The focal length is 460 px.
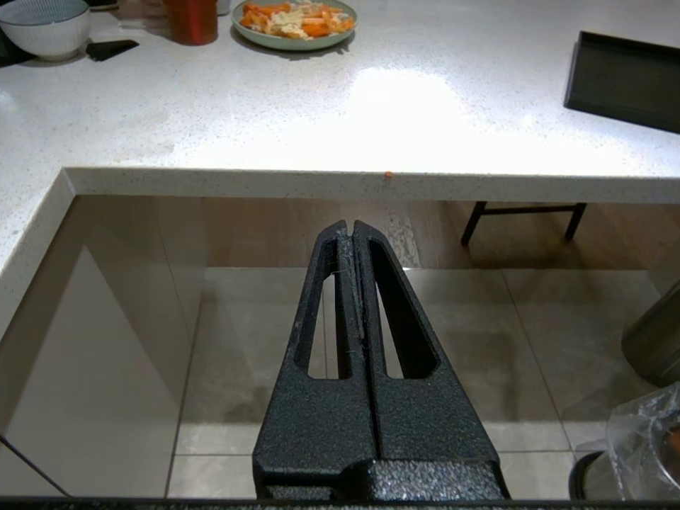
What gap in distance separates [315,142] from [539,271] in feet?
4.422

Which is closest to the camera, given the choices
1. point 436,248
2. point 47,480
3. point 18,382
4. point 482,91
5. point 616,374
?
point 18,382

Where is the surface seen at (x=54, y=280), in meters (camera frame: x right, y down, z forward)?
(-0.308, 0.028, 0.475)

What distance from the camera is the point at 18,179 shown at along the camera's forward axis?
1.441 ft

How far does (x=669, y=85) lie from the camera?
69.2 cm

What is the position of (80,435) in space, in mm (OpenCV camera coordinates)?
(-327, 228, 551)

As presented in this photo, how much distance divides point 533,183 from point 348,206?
128.7 cm

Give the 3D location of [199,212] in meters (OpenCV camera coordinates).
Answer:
(-0.394, -0.118, 1.261)

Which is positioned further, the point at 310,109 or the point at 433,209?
the point at 433,209

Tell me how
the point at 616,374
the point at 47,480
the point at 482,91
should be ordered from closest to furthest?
the point at 47,480 → the point at 482,91 → the point at 616,374

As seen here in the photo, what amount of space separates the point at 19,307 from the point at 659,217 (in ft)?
7.158

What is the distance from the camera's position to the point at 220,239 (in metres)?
1.630

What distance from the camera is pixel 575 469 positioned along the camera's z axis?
1.153 metres

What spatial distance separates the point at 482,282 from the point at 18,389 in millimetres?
1413

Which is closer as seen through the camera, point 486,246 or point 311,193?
point 311,193

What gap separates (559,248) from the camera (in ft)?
5.689

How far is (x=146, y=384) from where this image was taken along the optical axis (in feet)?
2.663

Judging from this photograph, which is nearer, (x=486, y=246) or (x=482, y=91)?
(x=482, y=91)

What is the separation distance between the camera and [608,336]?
1.465 metres

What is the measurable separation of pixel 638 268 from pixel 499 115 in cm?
141.9

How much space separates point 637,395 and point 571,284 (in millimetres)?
412

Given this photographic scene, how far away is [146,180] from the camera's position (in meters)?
0.480

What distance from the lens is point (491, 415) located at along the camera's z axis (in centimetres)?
124.3
